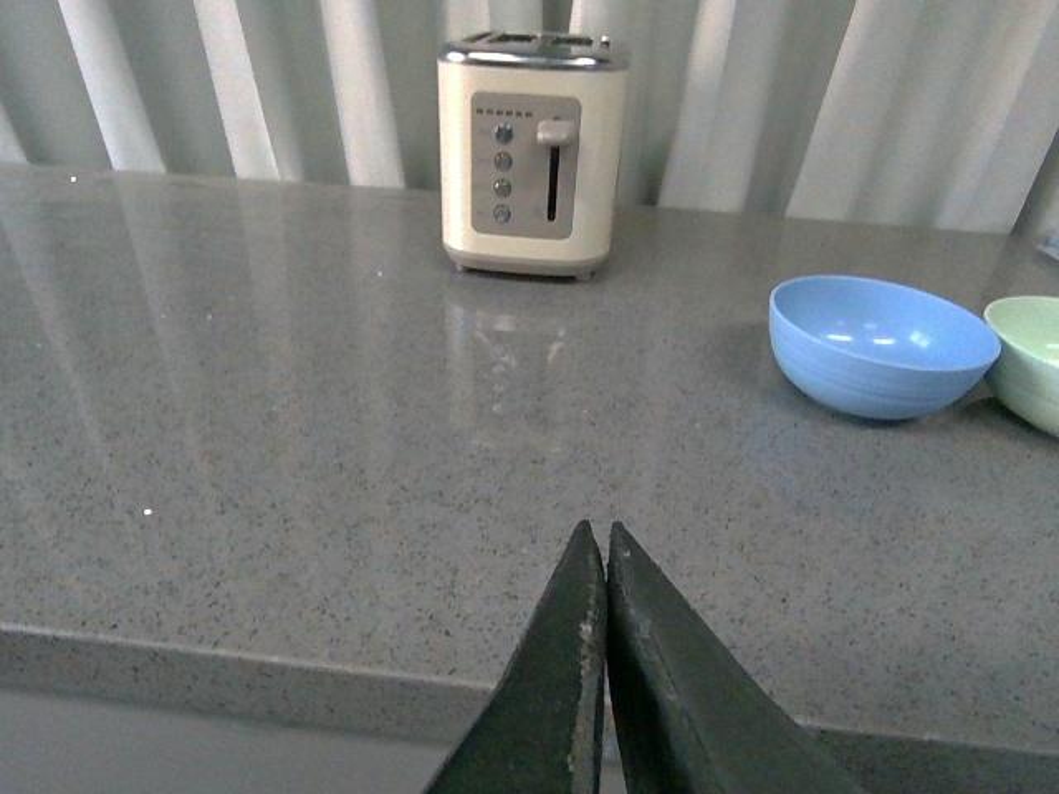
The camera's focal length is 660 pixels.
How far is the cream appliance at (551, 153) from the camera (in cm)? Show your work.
True span ≈ 14.3 cm
Edge pixels: (440, 147), (618, 158)
Apparent span = √((618 − 440)² + (158 − 147)²) = 178 px
Depth = focal length × true span ÷ apparent span = 660 × 14.3 ÷ 178 = 53.0 cm
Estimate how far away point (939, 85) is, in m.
0.708
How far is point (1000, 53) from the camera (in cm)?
69.6
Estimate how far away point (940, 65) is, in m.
0.698
